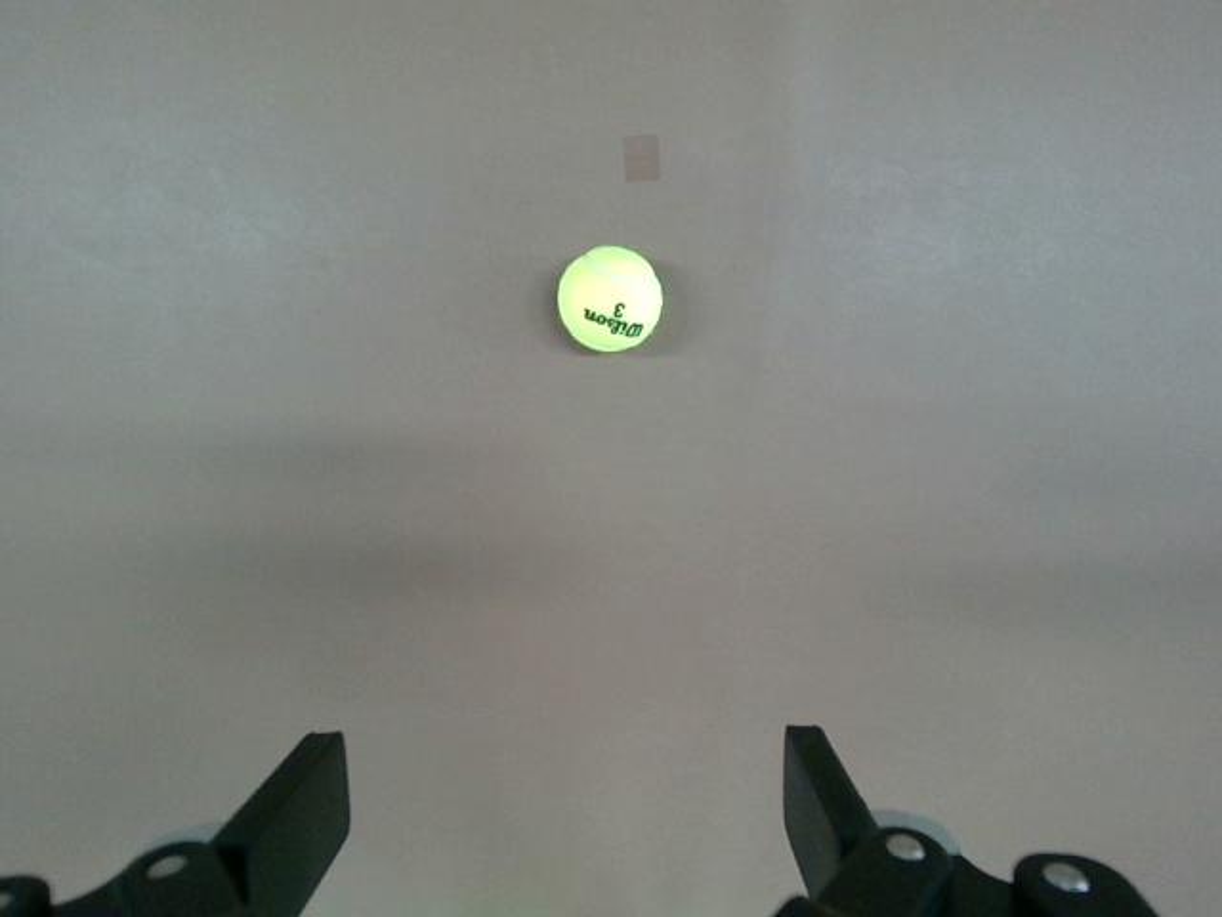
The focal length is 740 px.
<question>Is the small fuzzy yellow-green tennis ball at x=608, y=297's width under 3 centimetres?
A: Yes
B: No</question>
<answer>B</answer>
